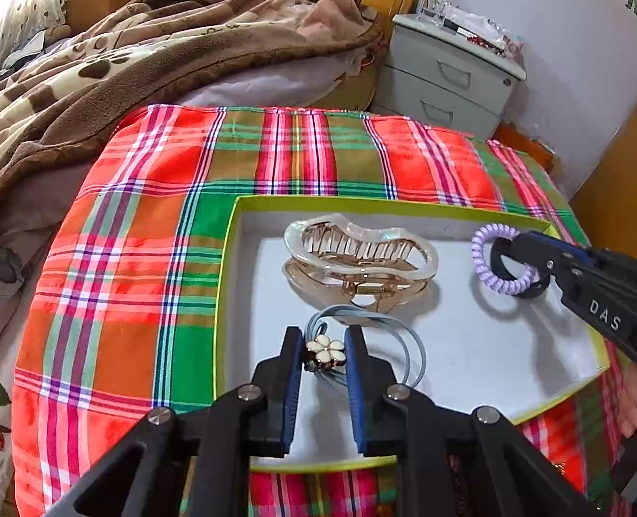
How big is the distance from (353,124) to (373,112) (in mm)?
659

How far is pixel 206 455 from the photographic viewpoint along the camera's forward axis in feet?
0.17

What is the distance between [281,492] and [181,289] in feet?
0.43

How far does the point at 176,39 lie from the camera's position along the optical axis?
0.53 metres

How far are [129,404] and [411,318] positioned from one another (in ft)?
0.57

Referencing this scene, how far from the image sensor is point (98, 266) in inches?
6.49

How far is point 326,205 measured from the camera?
18.9cm

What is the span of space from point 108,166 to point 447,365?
320 millimetres

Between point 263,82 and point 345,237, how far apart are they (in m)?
0.40

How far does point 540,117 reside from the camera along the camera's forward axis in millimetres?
827

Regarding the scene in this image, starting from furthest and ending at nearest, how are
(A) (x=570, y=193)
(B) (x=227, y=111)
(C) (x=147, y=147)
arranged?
1. (A) (x=570, y=193)
2. (B) (x=227, y=111)
3. (C) (x=147, y=147)

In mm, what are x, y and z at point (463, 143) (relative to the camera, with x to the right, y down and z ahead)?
(177, -141, 312)

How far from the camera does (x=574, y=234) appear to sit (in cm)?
26.7

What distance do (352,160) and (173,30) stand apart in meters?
0.81

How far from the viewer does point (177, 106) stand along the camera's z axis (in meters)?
0.27

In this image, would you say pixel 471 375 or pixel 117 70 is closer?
pixel 471 375

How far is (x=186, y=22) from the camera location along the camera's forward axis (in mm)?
605

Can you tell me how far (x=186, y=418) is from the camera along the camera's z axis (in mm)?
69

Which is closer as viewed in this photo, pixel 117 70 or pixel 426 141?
pixel 426 141

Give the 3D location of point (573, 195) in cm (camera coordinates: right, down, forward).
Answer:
(123.6, -30.9, 101.8)

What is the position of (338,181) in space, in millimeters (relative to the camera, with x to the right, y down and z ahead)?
(16, -63, 236)

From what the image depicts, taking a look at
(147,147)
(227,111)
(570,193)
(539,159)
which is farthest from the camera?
(570,193)

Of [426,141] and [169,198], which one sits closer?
[169,198]
